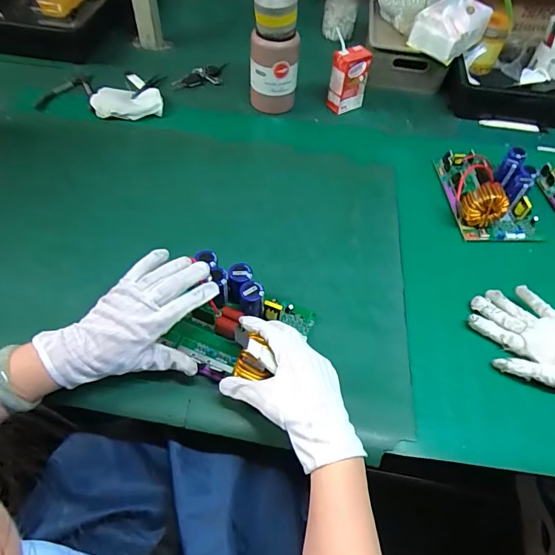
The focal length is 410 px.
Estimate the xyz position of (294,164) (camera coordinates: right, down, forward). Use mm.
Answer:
(29, -189, 693)

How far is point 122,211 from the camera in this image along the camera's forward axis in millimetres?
663

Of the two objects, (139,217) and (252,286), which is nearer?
(252,286)

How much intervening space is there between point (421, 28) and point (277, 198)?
0.463 meters

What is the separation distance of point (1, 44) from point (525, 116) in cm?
106.0

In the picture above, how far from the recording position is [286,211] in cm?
64.4

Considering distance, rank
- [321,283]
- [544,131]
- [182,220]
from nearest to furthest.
[321,283]
[182,220]
[544,131]

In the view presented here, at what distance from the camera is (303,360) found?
0.416 meters

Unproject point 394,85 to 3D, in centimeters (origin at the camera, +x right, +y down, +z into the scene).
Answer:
(25.3, -41.5, 89.5)

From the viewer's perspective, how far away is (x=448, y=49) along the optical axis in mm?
789

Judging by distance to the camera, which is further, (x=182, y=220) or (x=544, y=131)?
(x=544, y=131)

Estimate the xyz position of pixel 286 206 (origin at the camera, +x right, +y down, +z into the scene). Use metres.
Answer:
(0.014, -0.111, 0.647)

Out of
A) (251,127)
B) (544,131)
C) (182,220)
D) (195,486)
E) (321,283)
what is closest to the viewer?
(195,486)

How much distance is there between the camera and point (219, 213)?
63.4cm

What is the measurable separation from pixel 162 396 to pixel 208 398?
0.173 ft

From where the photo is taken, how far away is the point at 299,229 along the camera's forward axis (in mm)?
630

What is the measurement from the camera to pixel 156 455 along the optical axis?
1.660 ft

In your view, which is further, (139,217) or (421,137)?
(421,137)

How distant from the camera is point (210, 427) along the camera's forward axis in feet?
1.499

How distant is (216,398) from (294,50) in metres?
0.603

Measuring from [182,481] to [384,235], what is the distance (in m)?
0.437

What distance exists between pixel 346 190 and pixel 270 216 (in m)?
0.135

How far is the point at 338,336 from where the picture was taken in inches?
21.13
